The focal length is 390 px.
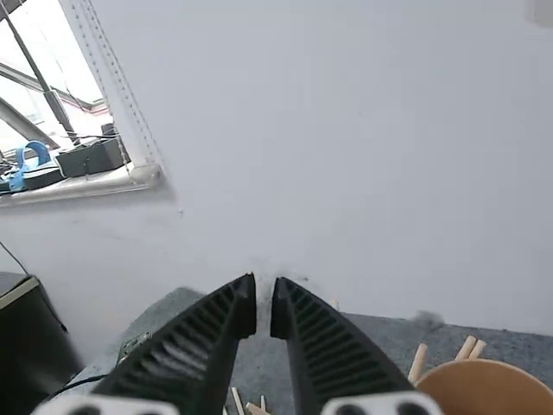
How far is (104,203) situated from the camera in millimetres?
739

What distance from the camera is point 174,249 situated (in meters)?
0.709

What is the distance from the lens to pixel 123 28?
0.520 metres

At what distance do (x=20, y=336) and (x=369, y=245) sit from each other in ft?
3.787

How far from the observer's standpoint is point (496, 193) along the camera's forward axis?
0.403 meters

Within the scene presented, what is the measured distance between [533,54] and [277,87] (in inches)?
10.02

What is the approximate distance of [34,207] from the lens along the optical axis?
875 mm

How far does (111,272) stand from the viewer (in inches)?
33.91

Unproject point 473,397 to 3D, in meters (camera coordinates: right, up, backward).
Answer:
(0.110, -0.111, -0.228)

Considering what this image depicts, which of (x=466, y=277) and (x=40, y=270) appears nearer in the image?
(x=466, y=277)

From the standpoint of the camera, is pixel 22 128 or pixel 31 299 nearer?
pixel 31 299

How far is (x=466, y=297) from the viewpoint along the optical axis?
47.9 centimetres

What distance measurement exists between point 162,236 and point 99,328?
0.510 meters

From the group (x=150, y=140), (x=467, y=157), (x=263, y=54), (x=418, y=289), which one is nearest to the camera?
(x=467, y=157)

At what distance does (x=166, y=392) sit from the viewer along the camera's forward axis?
79 mm

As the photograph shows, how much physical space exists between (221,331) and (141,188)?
568 millimetres

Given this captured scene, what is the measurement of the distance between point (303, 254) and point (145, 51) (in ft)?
1.158

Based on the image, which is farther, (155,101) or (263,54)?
(155,101)

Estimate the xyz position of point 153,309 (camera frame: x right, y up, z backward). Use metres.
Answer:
(-0.254, -0.197, -0.754)

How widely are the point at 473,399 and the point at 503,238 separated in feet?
0.801

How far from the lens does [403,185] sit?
445 mm

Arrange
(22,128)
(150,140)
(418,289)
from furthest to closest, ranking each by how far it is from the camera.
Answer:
(22,128) > (150,140) > (418,289)

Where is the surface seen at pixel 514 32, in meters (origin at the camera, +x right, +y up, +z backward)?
(0.195, 0.149, -0.331)
